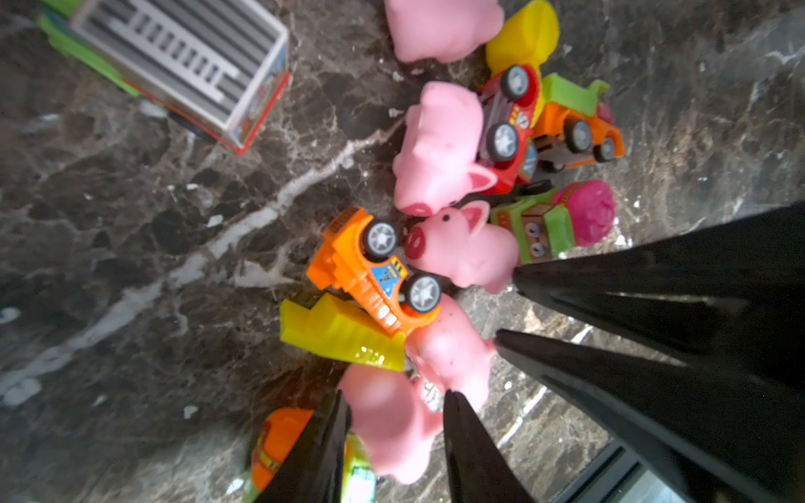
TCP move to the pale-pink pig located at <448, 351> (L/R, U/D, F/B): Right: 2.0 centimetres, up: 0.7 centimetres, forward: 1.5 centimetres
the pink pig located at <437, 170> distance from fingertips: 7.5 centimetres
